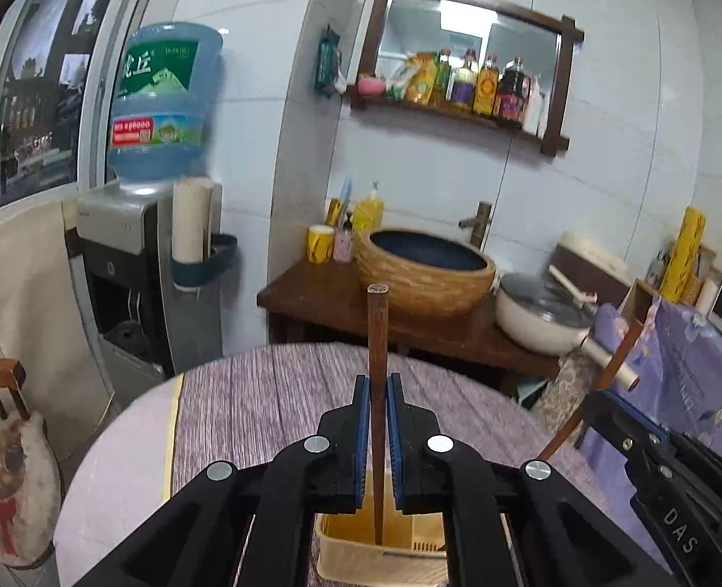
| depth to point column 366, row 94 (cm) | 84.9 |
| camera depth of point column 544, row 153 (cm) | 85.0 |
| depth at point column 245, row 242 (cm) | 79.4 |
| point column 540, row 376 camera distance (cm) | 71.2 |
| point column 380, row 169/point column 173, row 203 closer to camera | point column 173, row 203 |
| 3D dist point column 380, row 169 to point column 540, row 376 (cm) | 82.3 |
